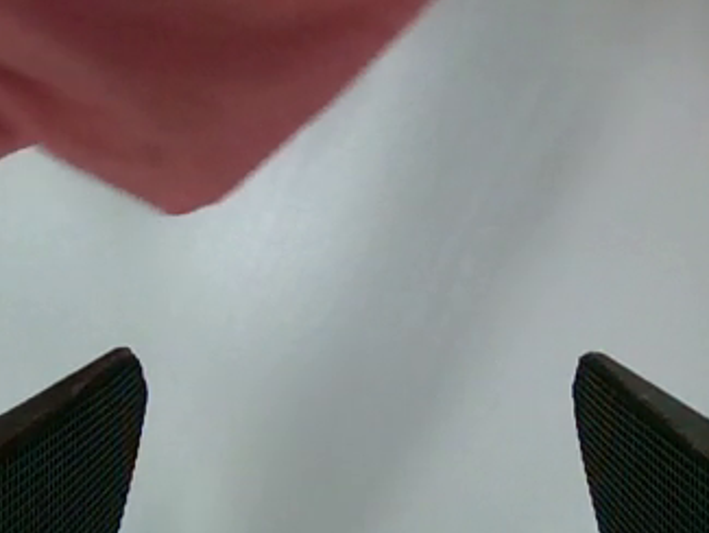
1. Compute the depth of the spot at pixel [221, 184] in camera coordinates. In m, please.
0.229
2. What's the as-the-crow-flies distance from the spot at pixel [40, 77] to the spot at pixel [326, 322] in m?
0.111
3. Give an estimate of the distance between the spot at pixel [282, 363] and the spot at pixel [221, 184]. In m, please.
0.072
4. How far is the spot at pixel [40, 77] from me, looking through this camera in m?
0.211
